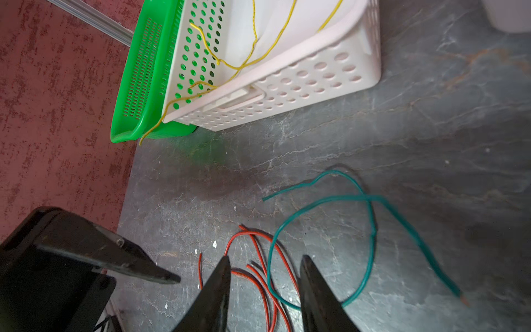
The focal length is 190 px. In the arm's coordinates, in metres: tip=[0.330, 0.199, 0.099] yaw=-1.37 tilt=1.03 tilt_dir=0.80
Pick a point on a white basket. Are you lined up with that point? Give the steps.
White basket: pixel (316, 67)
Going straight down, the gripper lands at: (333, 254)
Gap right in the picture ≈ 0.026 m (measured in the arm's xy plane; from this camera angle, the point appears left of the landing spot)
Gap up in the picture ≈ 0.122 m
Picture right, in the arm's axes = (cos(yaw), sin(yaw)) = (cos(-1.37), sin(-1.37)) = (0.199, -0.980)
Picture up, in the arm's axes = (-sin(yaw), cos(yaw)) = (0.980, 0.199)
Move = gap right · picture right + gap up · picture up = 0.026 · (0.199, -0.980) + 0.122 · (0.980, 0.199) = (0.125, -0.001) m
New position = tip + move = (0.330, 0.199) + (0.125, -0.001) = (0.455, 0.198) m
Length of the move = √(0.125² + (-0.001)²) = 0.125 m
Lined up (within 0.02 m)? 0.125 ≥ 0.02, so no
